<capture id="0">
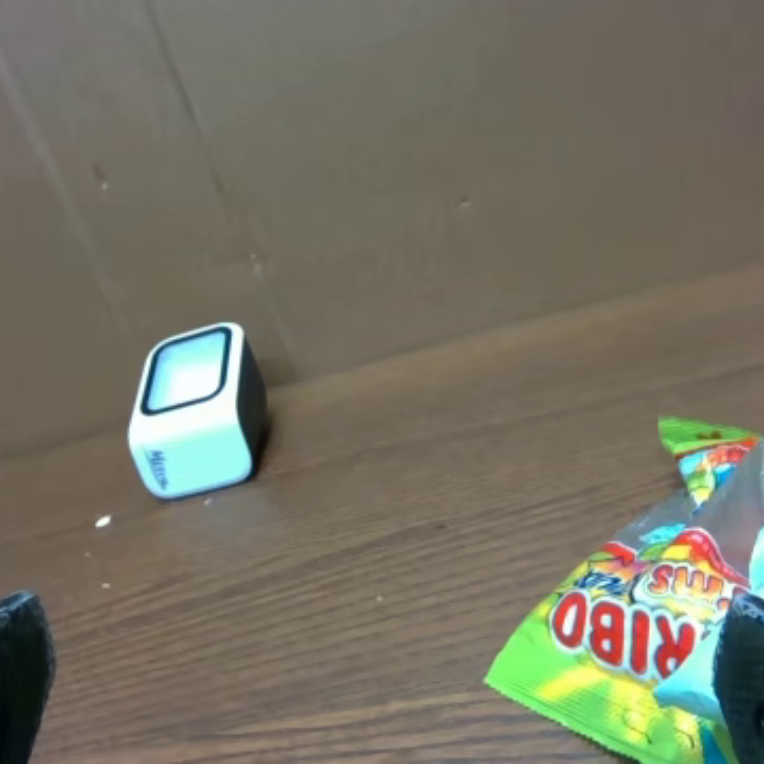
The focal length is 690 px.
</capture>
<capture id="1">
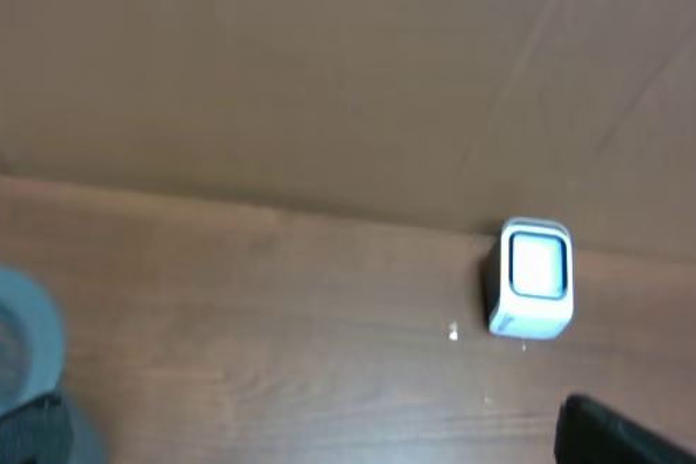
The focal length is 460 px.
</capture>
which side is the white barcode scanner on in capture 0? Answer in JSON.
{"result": "left"}
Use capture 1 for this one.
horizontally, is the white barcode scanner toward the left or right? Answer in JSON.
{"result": "right"}
